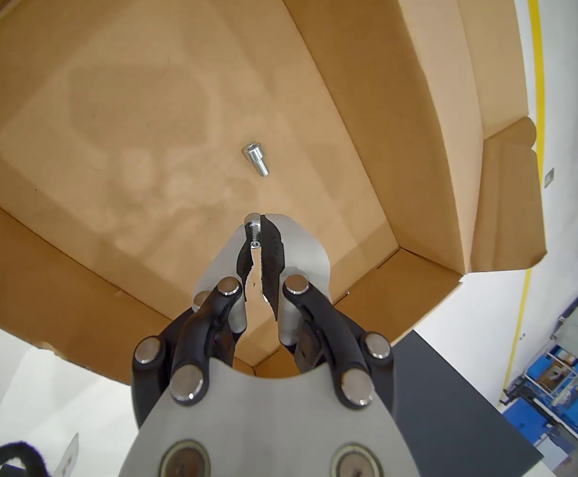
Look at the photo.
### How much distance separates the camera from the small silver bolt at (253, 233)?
12.4 centimetres

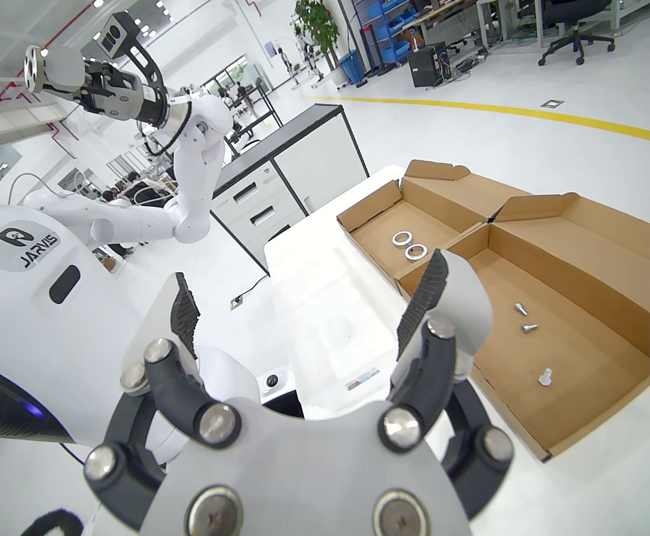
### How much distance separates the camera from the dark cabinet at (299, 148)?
95.0 centimetres

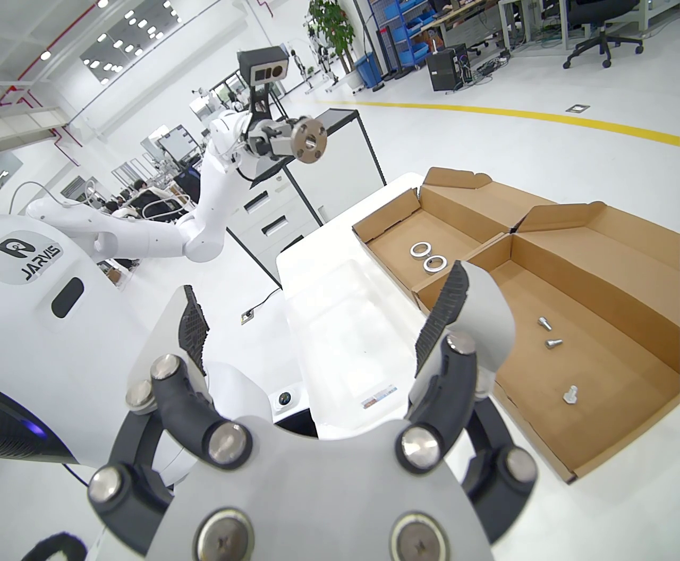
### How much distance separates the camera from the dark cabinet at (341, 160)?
99.6 centimetres

